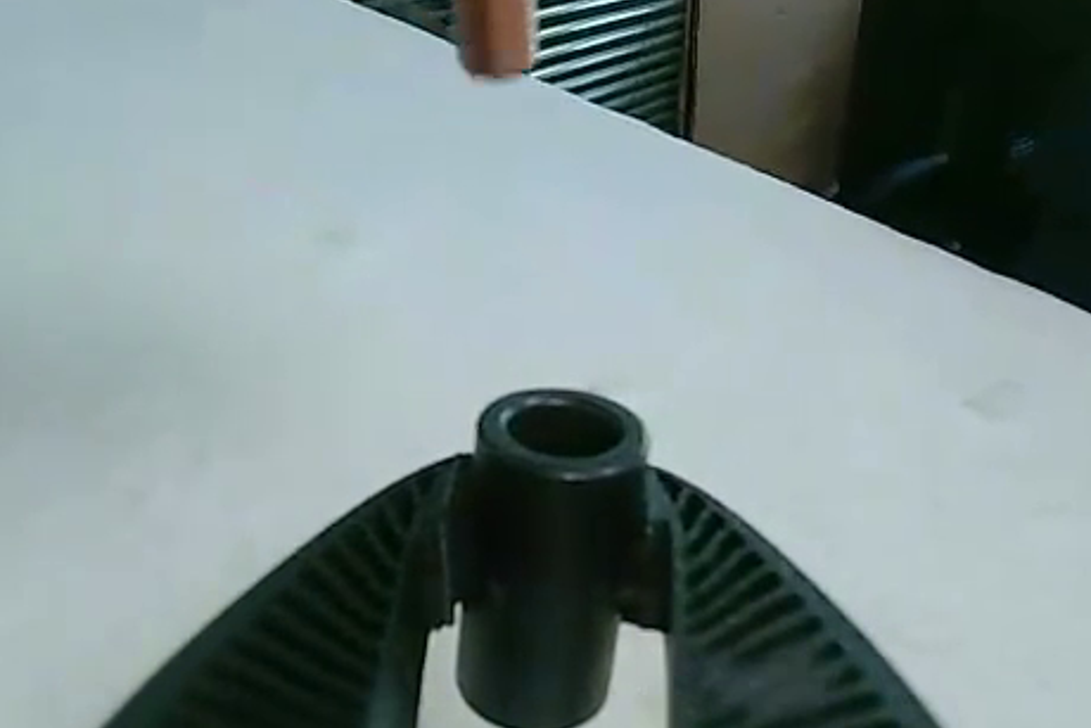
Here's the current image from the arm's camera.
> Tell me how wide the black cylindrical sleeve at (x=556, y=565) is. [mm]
19 millimetres
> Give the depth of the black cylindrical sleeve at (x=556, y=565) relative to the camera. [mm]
120 millimetres
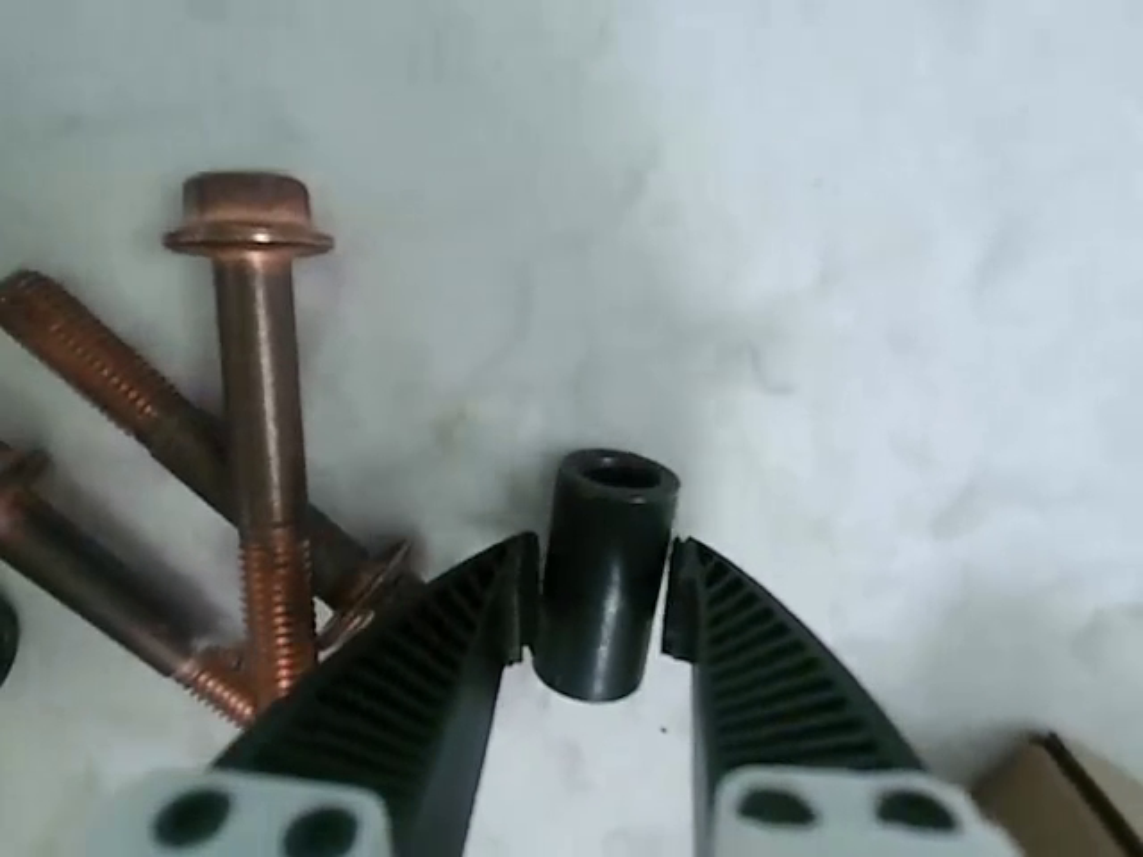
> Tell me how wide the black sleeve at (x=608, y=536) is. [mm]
18 millimetres
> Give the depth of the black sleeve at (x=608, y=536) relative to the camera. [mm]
119 millimetres
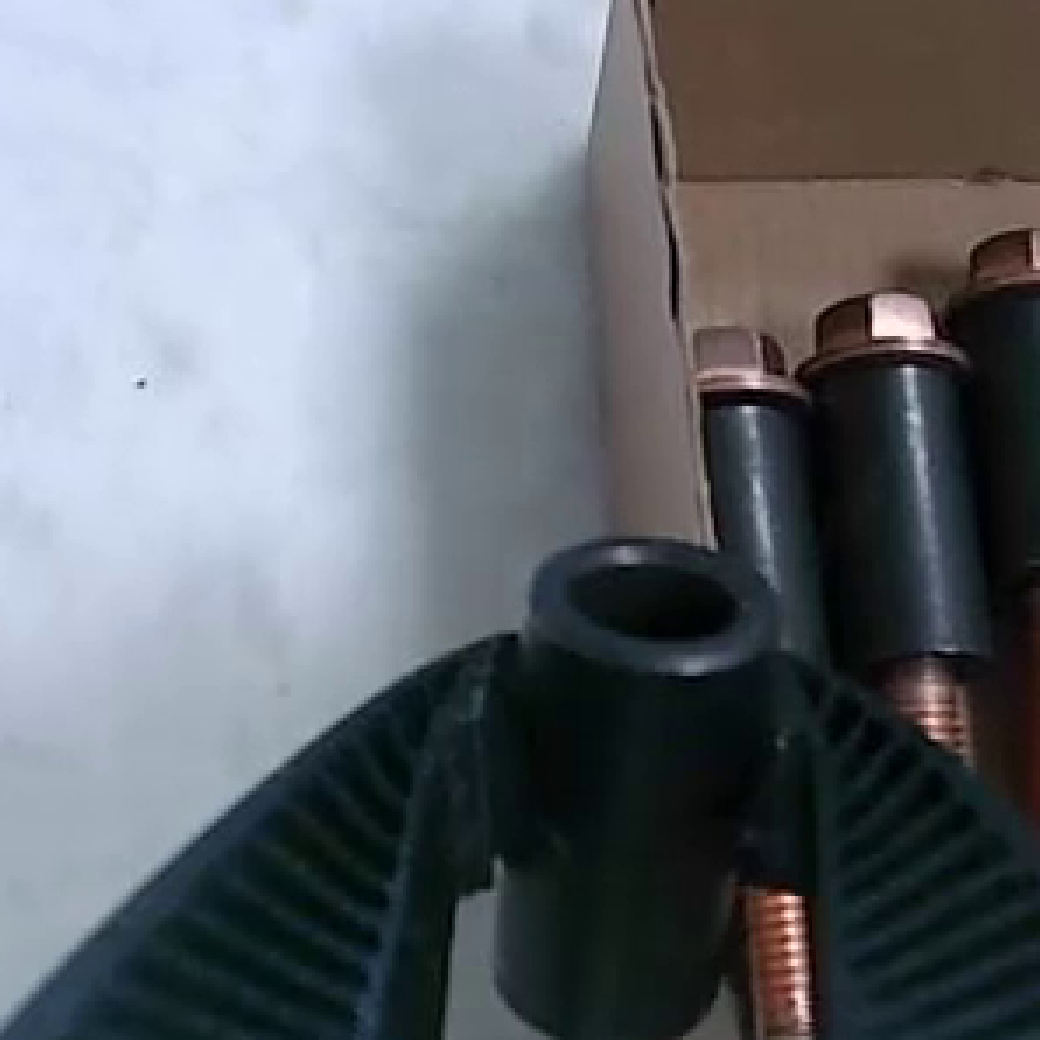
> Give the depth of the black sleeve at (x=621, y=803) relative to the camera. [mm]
120 millimetres
